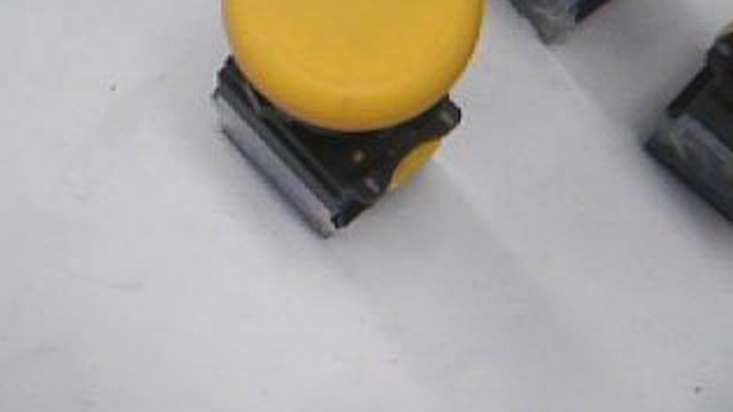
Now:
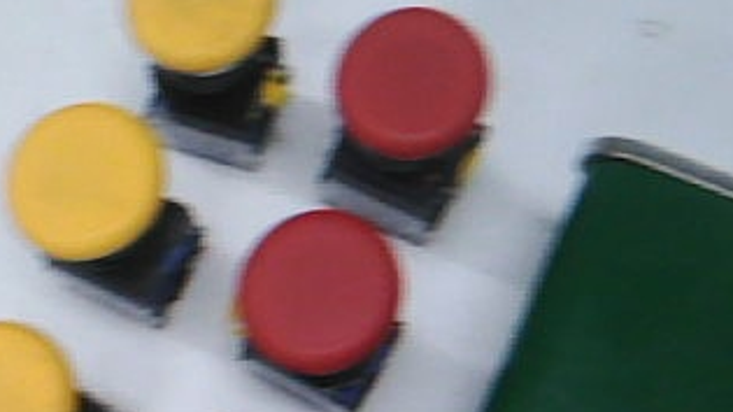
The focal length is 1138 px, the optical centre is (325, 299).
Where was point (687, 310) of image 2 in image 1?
out of view
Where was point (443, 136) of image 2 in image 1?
out of view
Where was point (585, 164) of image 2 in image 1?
out of view
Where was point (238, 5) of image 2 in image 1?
out of view
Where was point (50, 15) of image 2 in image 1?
out of view
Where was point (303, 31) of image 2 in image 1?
out of view
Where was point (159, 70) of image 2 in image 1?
out of view
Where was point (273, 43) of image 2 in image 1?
out of view
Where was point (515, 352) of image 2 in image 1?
out of view
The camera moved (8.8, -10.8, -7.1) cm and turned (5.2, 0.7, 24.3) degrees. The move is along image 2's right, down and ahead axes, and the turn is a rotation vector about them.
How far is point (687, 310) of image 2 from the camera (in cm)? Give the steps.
Same point in image 1: out of view, so can't triangulate
Depth ~ 25.9 cm
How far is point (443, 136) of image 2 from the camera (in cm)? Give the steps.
Same point in image 1: out of view, so can't triangulate
Depth ~ 26.7 cm
